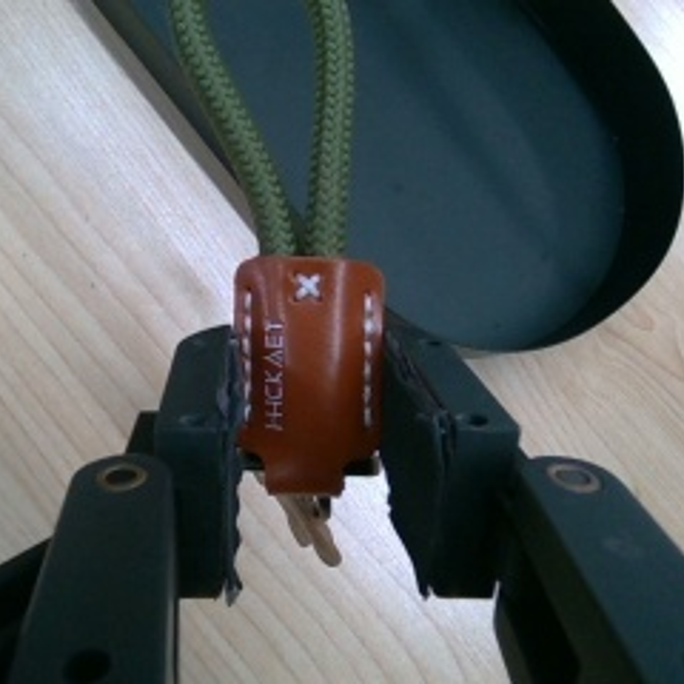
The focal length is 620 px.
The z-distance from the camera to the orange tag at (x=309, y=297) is 9 cm.
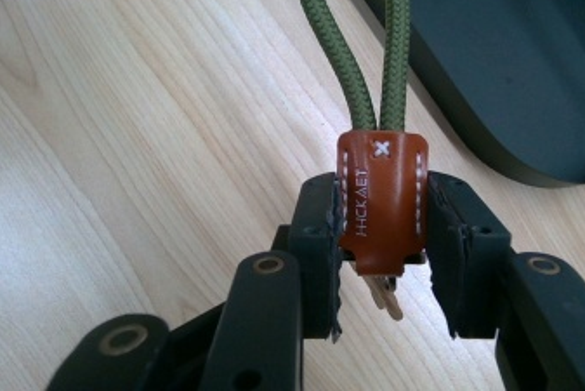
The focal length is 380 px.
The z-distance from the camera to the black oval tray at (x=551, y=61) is 25 cm.
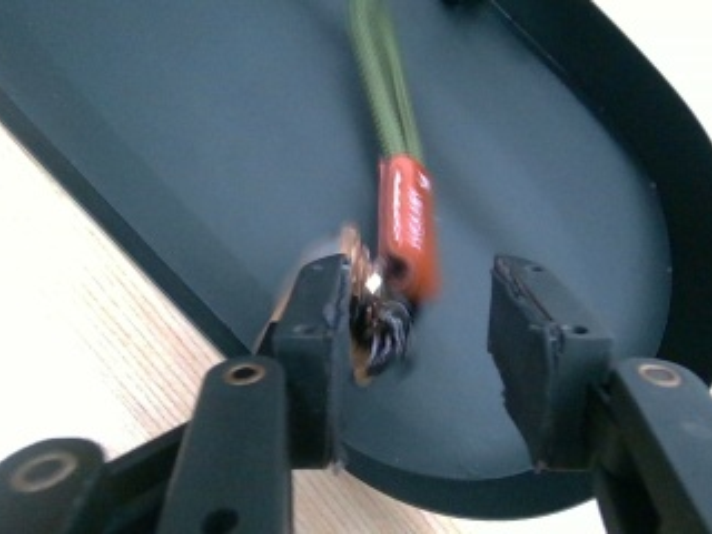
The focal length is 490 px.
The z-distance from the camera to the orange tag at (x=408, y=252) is 14 cm.
